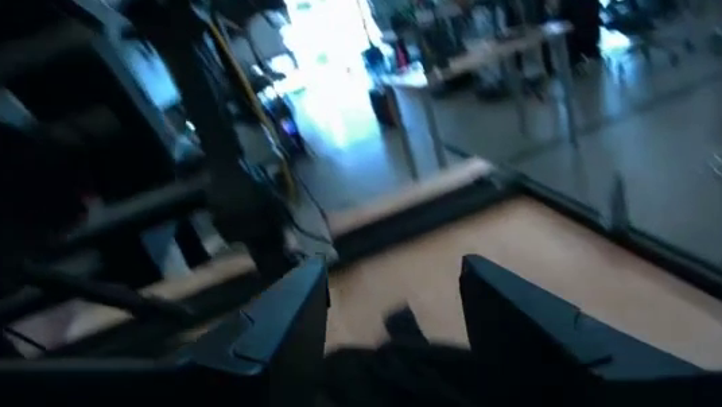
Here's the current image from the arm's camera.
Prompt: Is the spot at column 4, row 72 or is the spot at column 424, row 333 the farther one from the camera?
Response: spot at column 424, row 333

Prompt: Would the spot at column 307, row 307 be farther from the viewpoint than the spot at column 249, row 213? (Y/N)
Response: N

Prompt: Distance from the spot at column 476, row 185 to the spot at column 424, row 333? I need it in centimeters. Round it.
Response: 30

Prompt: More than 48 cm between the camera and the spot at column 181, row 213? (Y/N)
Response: Y

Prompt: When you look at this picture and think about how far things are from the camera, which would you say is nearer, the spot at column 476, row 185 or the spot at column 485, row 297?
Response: spot at column 485, row 297

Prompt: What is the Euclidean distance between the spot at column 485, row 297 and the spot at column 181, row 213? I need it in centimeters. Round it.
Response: 92

